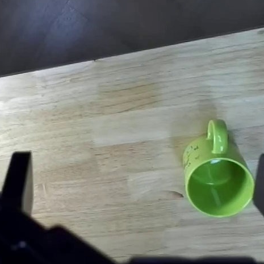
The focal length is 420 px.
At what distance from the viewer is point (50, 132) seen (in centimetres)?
66.2

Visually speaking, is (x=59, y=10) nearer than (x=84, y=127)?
No

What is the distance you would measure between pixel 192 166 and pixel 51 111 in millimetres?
234

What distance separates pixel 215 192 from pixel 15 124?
327 millimetres

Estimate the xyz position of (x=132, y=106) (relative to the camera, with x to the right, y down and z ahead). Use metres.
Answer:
(0.000, -0.040, 0.640)

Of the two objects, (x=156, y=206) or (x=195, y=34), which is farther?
(x=195, y=34)

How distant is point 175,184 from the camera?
26.69 inches

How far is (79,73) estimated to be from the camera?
629mm

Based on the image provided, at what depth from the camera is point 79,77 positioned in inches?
24.83

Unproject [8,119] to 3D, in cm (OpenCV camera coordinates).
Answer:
(-20.1, -1.9, 66.0)

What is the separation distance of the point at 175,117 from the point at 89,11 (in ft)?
2.583

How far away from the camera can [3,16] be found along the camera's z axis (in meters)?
1.327

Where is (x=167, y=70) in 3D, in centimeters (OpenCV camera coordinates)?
(5.0, -9.0, 61.9)

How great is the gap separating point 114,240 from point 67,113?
0.770 feet

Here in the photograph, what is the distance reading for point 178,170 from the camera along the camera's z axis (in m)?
0.670

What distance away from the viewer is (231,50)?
1.987ft

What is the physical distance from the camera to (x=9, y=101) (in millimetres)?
650

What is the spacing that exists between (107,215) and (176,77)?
0.847 ft

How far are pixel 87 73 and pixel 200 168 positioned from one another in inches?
8.88

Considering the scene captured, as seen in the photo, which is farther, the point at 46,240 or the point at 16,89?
the point at 16,89

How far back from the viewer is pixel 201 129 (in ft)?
2.118

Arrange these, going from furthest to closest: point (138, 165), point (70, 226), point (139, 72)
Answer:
1. point (70, 226)
2. point (138, 165)
3. point (139, 72)

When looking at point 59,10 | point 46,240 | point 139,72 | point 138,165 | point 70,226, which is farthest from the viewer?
point 59,10
